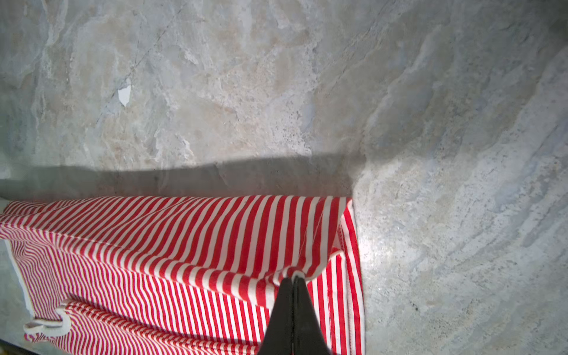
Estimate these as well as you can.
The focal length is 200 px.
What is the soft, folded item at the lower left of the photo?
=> A piece of striped fabric
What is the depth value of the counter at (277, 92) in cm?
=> Its depth is about 15.1 cm.
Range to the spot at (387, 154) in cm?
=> The spot at (387, 154) sits about 13.9 cm away.
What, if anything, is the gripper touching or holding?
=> The gripper appears to be touching or pinching the edge of a red and white striped cloth.
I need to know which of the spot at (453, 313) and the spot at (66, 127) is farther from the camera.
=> I'd go with the spot at (66, 127).
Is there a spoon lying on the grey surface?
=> No, there isn't
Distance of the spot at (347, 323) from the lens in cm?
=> 17.3 cm from the camera.
